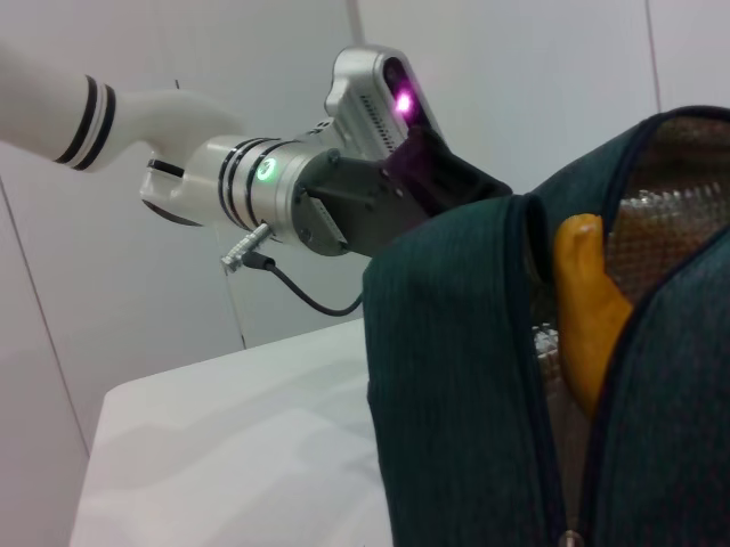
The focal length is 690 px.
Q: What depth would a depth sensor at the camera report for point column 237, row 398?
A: 0.619 m
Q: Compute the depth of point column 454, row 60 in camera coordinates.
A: 1.038 m
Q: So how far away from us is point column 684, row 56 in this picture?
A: 0.627 m
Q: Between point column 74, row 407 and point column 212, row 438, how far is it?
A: 1.014 m
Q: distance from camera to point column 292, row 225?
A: 0.337 m
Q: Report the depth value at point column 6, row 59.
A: 0.386 m
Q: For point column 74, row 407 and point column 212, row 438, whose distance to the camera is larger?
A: point column 74, row 407
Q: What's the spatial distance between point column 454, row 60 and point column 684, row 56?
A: 0.457 m
